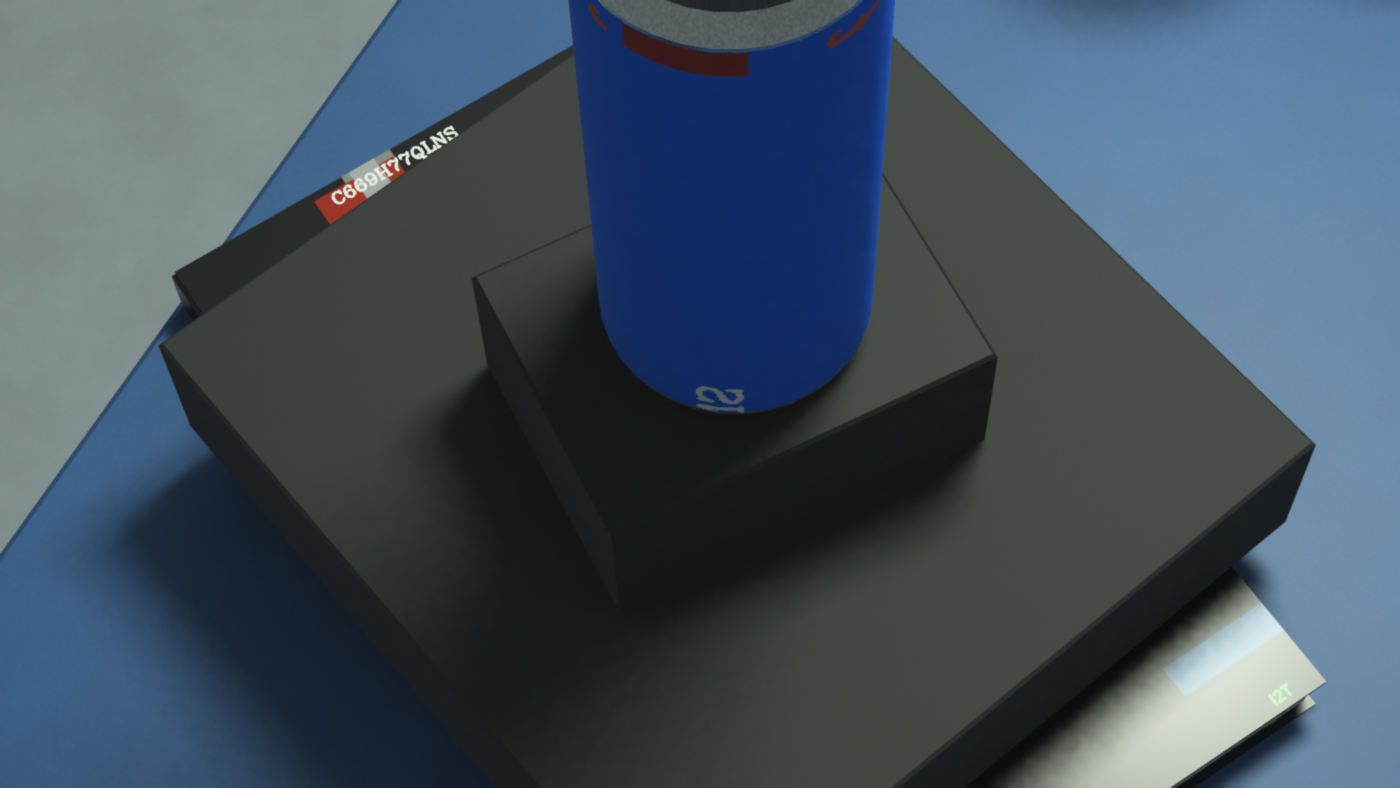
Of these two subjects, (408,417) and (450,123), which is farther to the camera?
(450,123)

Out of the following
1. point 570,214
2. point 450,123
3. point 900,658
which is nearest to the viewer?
point 900,658

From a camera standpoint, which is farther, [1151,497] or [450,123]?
[450,123]

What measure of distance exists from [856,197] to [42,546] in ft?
0.784

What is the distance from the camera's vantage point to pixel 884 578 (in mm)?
590

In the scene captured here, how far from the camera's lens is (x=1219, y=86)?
2.310ft

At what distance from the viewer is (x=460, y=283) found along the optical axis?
0.621 metres

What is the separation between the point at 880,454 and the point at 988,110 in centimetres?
14.8

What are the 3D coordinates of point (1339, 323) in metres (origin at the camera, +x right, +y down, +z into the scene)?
(0.147, -0.016, 0.675)

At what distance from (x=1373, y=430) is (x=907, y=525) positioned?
5.14 inches

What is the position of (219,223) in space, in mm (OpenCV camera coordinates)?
(-243, -86, 1490)

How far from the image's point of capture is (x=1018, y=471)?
1.967 feet

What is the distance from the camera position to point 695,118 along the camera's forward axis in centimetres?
46.5

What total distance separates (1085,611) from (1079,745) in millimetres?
43

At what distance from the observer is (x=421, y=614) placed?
58.8 cm

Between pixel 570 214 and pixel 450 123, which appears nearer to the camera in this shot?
pixel 570 214

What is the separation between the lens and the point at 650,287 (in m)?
0.523

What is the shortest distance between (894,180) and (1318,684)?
0.458 ft

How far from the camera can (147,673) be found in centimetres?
64.2

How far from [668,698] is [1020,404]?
96 mm

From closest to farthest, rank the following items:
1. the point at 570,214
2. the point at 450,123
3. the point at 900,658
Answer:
the point at 900,658 → the point at 570,214 → the point at 450,123

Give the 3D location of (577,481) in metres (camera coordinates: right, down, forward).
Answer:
(-0.023, 0.017, 0.563)

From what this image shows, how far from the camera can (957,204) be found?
62.8cm
